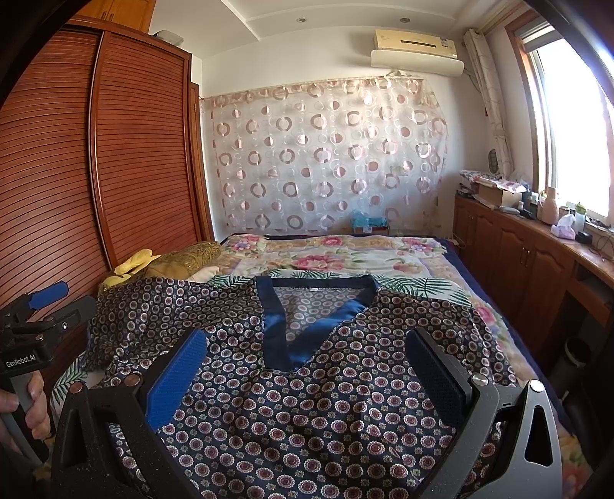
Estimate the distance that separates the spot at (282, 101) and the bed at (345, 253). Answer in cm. ~155.3 centimeters.
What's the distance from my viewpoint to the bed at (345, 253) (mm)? ~1307 millimeters.
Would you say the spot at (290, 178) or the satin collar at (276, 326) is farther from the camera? The spot at (290, 178).
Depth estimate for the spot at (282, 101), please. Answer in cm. ~179.5 centimeters.
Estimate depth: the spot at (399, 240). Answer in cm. ~141.7 centimeters.
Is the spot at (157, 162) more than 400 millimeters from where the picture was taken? Yes.
